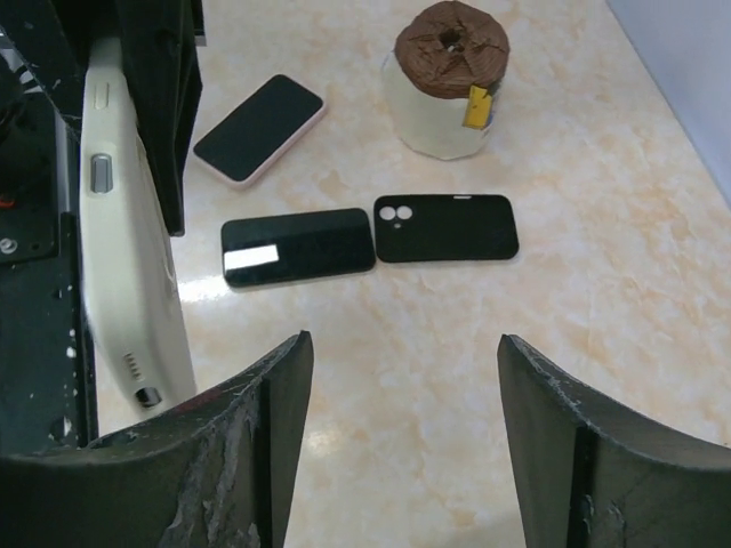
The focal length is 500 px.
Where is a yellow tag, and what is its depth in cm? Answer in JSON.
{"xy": [481, 99], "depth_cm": 48.6}
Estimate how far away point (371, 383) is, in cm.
45.6
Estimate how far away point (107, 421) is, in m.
0.41
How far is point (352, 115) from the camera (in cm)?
57.7
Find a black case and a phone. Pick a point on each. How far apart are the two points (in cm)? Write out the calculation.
Black case: pixel (460, 227), depth ≈ 53.1 cm
Phone: pixel (279, 113), depth ≈ 55.2 cm
Gap across the image ≈ 24.0 cm
Depth gap = 55.2 - 53.1 = 2.1 cm
Total distance = sqrt(gap across the image^2 + depth gap^2) = sqrt(24.0^2 + 2.1^2) = 24.1 cm
